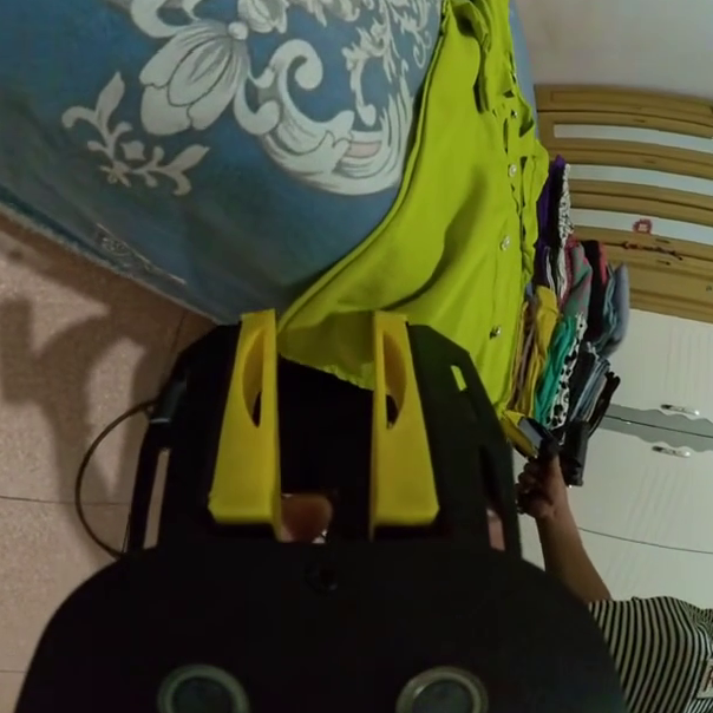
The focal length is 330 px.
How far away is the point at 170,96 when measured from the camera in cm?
8.2

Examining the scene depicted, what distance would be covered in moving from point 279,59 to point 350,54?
53 mm

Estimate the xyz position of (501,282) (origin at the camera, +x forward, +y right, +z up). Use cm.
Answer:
(52.5, 24.6, 11.9)

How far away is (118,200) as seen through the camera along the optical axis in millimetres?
135

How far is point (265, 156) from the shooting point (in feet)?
0.387

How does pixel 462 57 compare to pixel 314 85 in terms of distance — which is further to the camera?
pixel 462 57

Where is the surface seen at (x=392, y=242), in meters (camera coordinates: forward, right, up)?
(0.192, 0.022, 0.068)

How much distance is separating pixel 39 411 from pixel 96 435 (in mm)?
149

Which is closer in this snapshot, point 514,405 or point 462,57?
point 462,57

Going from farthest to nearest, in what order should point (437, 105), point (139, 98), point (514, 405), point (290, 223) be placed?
point (514, 405), point (437, 105), point (290, 223), point (139, 98)

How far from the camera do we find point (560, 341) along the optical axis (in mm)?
959

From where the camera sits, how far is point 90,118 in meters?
0.078

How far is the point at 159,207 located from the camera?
0.469 feet

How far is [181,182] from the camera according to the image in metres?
0.122

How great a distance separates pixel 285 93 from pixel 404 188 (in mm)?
99

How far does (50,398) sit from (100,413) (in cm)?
12.7

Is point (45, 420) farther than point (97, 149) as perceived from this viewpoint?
Yes

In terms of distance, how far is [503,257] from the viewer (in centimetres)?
53.0

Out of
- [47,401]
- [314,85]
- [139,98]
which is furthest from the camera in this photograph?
[47,401]

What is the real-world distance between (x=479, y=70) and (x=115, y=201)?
1.402ft

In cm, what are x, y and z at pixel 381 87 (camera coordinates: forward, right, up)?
(15.2, 1.9, 15.2)

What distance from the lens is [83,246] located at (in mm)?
269

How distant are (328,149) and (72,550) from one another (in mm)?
1029
